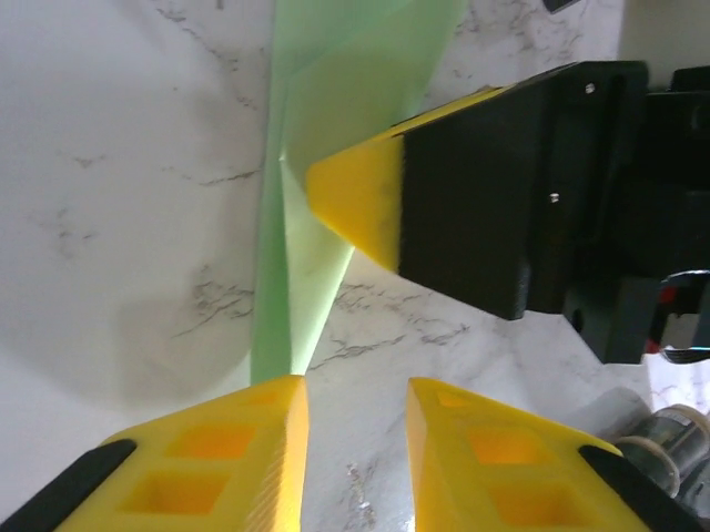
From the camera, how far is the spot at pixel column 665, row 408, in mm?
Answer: Roughly 321 millimetres.
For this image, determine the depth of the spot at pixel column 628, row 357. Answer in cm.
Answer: Roughly 10.1 centimetres.
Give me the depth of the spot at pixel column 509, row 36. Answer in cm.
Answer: About 19.8 centimetres from the camera.
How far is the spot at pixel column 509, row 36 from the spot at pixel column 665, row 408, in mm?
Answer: I get 294 millimetres.
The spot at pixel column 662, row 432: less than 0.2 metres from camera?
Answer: No.
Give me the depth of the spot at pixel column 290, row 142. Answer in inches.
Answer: Approximately 5.6 inches.
